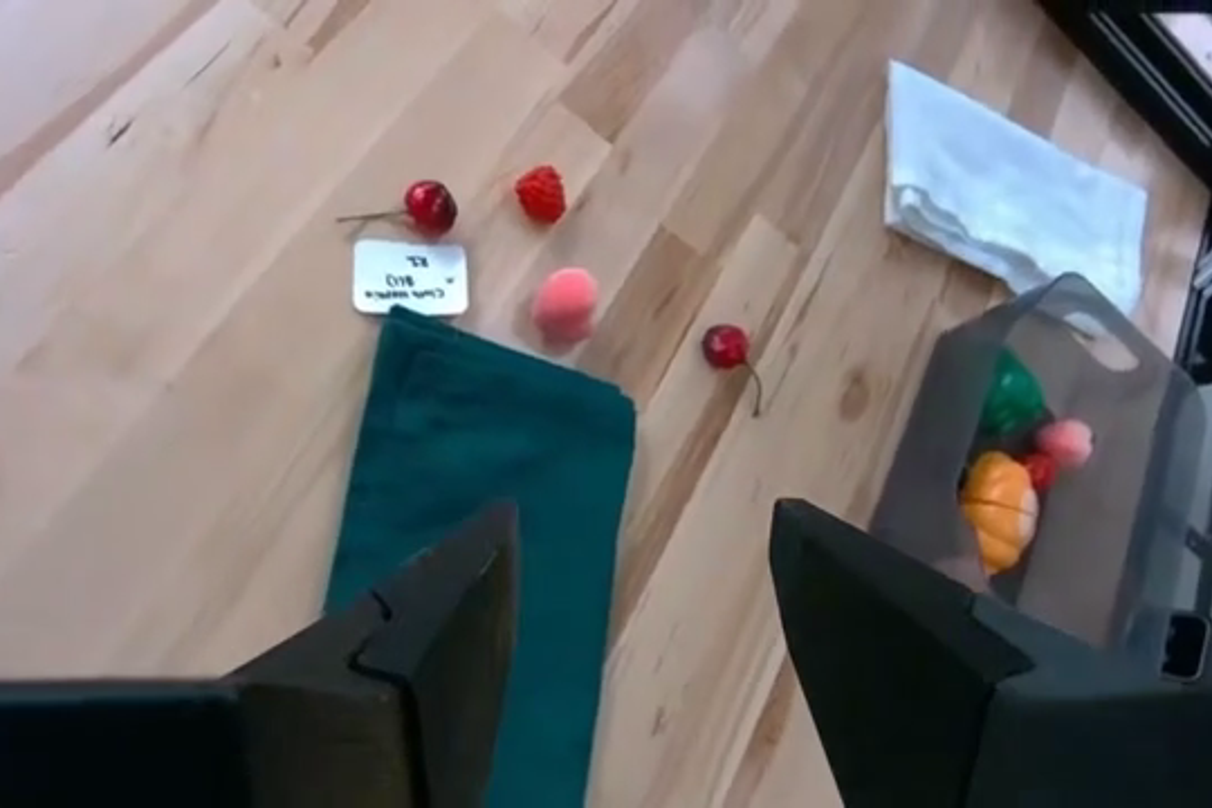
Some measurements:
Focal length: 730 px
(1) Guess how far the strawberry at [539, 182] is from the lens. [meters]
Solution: In camera coordinates, the strawberry at [539, 182] has a depth of 0.348 meters.
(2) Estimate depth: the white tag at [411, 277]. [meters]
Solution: The distance between the lens and the white tag at [411, 277] is 0.330 meters.
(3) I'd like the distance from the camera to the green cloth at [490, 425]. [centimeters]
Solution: Relative to the camera, the green cloth at [490, 425] sits at a depth of 32.3 centimeters.
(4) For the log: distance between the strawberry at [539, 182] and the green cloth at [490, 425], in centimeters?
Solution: The strawberry at [539, 182] and the green cloth at [490, 425] sit about 12.0 centimeters from each other.
